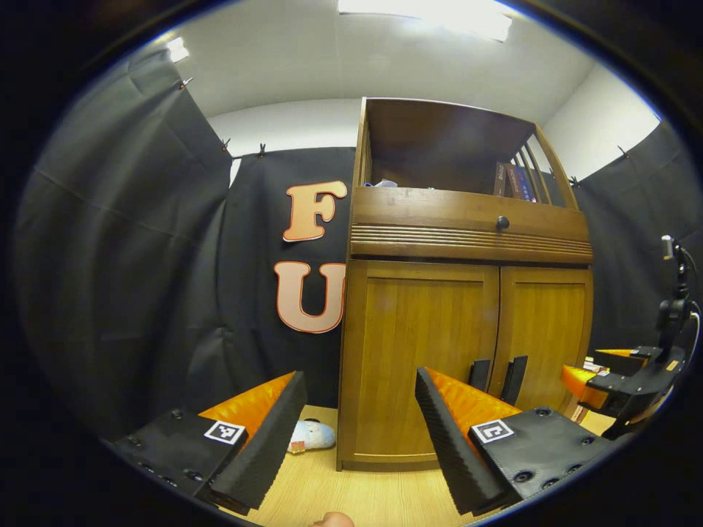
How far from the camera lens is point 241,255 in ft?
3.336

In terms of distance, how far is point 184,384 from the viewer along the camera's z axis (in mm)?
629

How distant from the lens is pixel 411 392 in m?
0.370

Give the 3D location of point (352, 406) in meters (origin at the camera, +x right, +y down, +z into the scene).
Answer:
(0.001, 0.314, 0.375)

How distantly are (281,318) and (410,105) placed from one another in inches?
42.72

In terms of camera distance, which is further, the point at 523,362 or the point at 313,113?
the point at 313,113

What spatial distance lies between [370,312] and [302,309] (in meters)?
0.622

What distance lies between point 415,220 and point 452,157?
2.245 feet

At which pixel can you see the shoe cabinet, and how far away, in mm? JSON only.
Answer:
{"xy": [466, 293], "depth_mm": 392}

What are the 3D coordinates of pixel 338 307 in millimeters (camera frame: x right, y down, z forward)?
(-53, 207, 947)

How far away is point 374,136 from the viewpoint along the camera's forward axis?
806 millimetres

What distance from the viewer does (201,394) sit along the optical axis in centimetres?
68.3

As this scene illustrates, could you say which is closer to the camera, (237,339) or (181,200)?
(181,200)

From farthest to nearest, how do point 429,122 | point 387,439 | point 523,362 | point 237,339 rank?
point 237,339 → point 429,122 → point 387,439 → point 523,362

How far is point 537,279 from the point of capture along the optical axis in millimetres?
372

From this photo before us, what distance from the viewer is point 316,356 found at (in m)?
0.938

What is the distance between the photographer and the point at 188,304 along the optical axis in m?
0.759

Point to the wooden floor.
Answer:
(356, 490)

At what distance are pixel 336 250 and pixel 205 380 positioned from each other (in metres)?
0.871

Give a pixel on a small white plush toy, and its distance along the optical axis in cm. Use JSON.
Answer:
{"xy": [310, 436], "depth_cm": 48.4}
